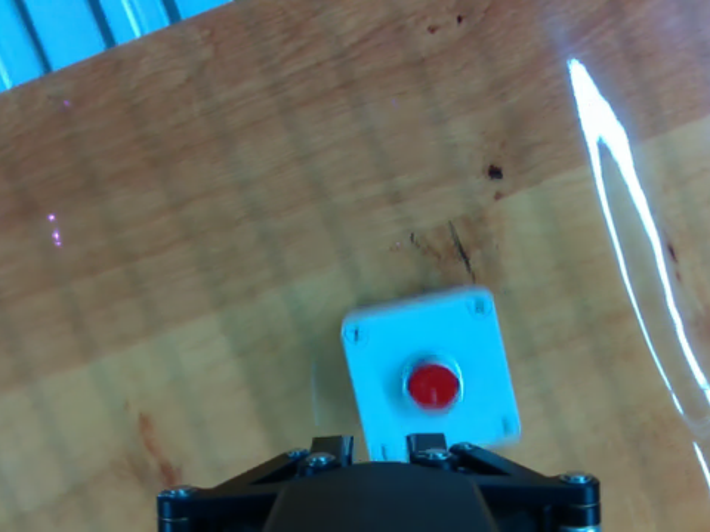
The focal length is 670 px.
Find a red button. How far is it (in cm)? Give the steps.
Pixel: (434, 382)
Edge pixels: (407, 386), (459, 386)
Span in pixels = 459 - 407 = 52 px
True span ~ 2.4 cm
Depth = focal length * true span / span in pixels = 670 * 2.4 / 52 = 30.9 cm
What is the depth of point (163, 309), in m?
0.395
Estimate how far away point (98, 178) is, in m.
0.390
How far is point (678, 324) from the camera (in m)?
0.406
